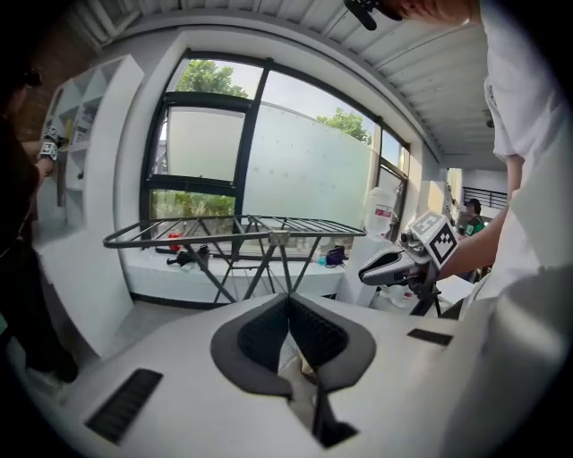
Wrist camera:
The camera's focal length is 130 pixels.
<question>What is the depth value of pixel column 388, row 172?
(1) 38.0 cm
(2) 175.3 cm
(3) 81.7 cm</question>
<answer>(2)</answer>
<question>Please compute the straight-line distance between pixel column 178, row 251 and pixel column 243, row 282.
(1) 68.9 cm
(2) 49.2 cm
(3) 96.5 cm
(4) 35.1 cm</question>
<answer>(1)</answer>
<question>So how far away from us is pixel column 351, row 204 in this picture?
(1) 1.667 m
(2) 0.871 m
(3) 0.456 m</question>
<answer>(1)</answer>
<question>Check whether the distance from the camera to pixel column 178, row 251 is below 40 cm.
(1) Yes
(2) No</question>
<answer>(2)</answer>
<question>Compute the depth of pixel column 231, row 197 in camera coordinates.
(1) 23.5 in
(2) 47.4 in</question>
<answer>(2)</answer>
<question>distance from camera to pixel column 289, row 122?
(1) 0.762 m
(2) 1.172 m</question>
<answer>(2)</answer>
